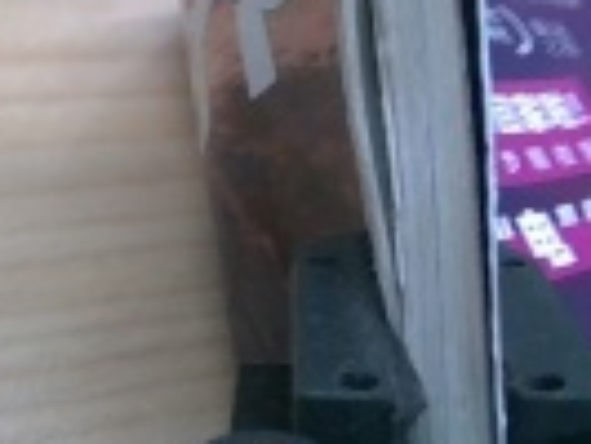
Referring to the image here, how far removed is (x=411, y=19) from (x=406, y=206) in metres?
0.016

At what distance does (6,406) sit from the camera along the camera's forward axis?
0.136 meters

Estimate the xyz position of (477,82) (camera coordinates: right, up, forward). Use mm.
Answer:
(15, 11, 79)

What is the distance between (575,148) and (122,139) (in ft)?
0.300

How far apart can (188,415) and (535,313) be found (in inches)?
2.75

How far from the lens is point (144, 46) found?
0.189 meters

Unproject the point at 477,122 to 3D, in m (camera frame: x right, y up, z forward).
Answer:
(0.015, 0.008, 0.080)

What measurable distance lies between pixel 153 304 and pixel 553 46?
4.58 inches

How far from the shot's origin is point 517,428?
0.076 meters

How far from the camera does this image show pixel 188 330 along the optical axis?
0.501 ft

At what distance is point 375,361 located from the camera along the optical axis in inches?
3.14

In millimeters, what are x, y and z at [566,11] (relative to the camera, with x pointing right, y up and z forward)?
(65, 50, 231)

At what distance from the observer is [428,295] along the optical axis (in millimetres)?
81

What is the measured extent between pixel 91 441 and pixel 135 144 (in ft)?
0.190

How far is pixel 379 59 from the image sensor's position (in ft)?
0.270

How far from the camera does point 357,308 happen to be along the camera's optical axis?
8.9 centimetres

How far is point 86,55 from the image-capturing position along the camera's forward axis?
7.19 inches

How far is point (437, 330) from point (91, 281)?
8.5 centimetres
